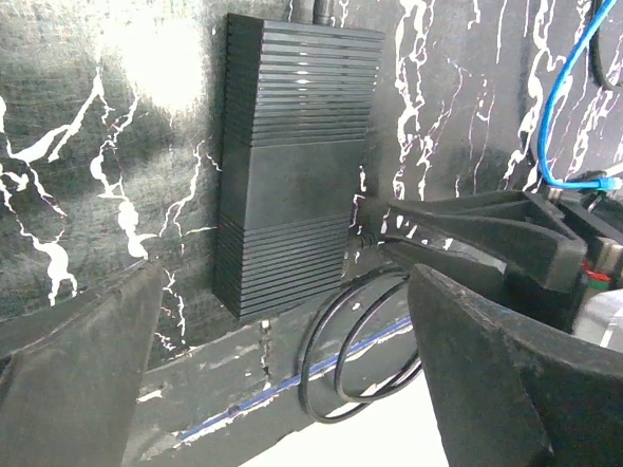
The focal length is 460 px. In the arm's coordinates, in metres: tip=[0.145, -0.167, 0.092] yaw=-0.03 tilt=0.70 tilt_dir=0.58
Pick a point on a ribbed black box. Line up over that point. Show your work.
Ribbed black box: pixel (303, 68)
Spot straight below the gripper: (183, 184)
Error right in the picture ≈ 0.049 m
Error up in the picture ≈ 0.050 m
Picture right, in the arm's axes = (cos(yaw), sin(yaw)) = (cos(-0.03), sin(-0.03)) = (1.000, -0.030)
Picture up, in the arm's axes = (-sin(yaw), cos(yaw)) = (0.030, 1.000)
Move = error right × picture right + error up × picture up = 0.049 × (1.000, -0.030) + 0.050 × (0.030, 1.000) = (0.051, 0.049) m
Target = tip + move = (0.145, -0.167) + (0.051, 0.049) = (0.196, -0.118) m
Distance to move = √(0.051² + 0.049²) = 0.071 m
Lined up before moving (within 0.02 m)? 0.071 ≥ 0.02, so no
